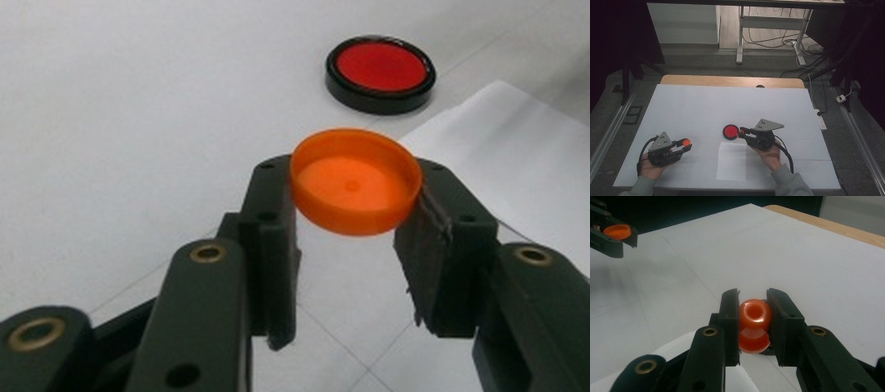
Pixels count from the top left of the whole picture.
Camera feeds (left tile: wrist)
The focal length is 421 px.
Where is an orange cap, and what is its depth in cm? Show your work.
Pixel: (354, 180)
Opposite edges: (291, 173), (419, 191)
Span in pixels = √((419 − 291)² + (191 − 173)²) = 129 px
Physical span ≈ 3.2 cm
Depth = focal length × physical span / span in pixels = 421 × 3.2 / 129 = 10.4 cm
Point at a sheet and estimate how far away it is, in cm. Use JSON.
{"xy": [577, 203], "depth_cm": 21.7}
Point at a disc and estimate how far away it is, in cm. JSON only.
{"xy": [382, 74], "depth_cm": 25.7}
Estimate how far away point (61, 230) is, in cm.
18.7
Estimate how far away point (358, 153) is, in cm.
11.5
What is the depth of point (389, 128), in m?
0.245
